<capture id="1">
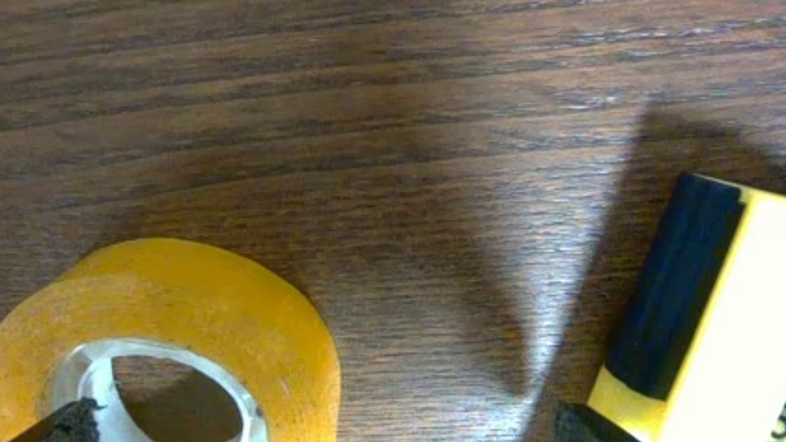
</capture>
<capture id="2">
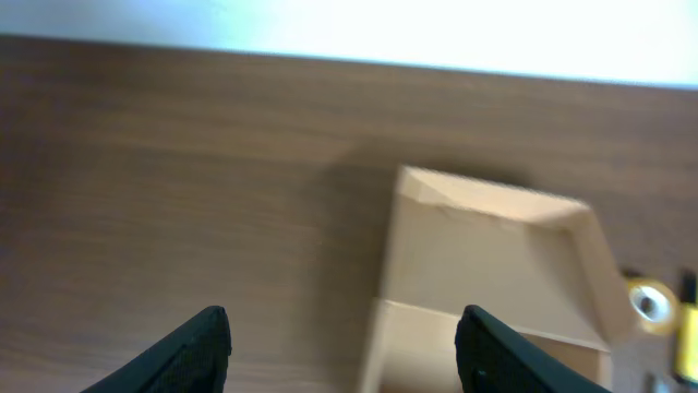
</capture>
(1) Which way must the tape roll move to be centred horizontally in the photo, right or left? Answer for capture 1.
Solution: Right
